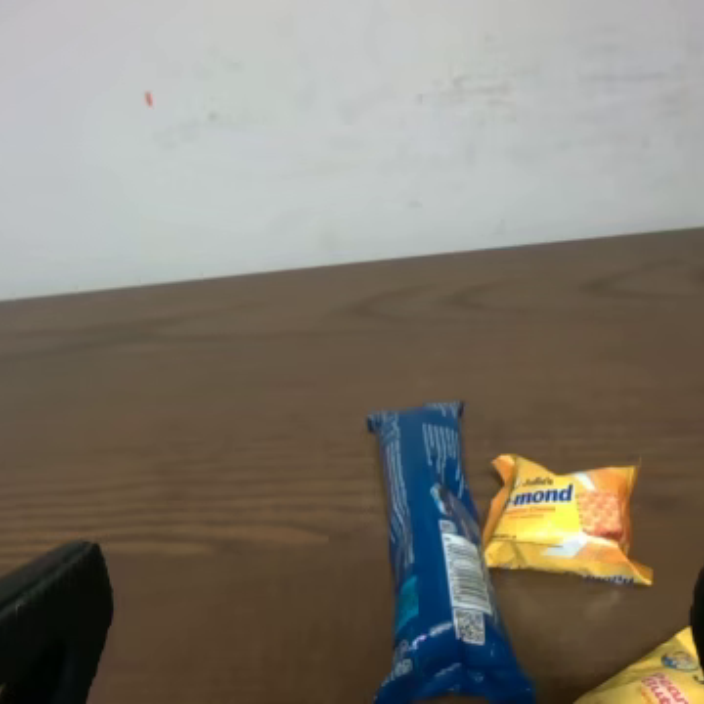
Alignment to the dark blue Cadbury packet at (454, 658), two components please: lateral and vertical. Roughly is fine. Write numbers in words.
right: twenty-one millimetres / down: one hundred twenty-two millimetres

